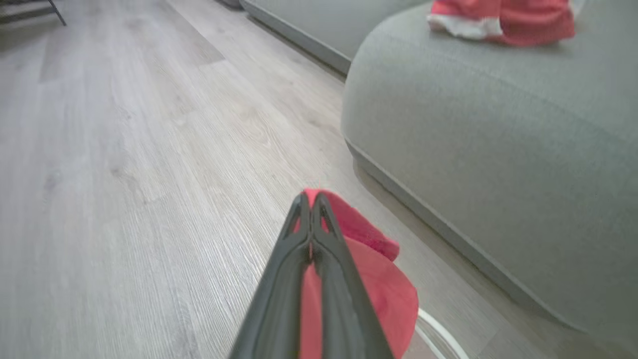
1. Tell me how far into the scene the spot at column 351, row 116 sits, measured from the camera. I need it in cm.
49.8 cm.
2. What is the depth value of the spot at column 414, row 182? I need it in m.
0.425 m.
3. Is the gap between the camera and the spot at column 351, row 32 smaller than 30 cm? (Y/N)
N.
